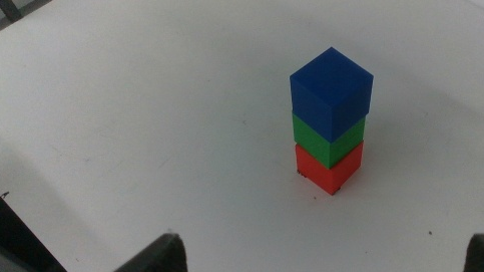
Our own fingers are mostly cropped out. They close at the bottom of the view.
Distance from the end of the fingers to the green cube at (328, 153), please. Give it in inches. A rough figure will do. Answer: 11 inches.
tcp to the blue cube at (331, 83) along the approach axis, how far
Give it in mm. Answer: 259 millimetres along the approach axis.
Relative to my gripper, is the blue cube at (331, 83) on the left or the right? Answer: Right, as far as I can tell.
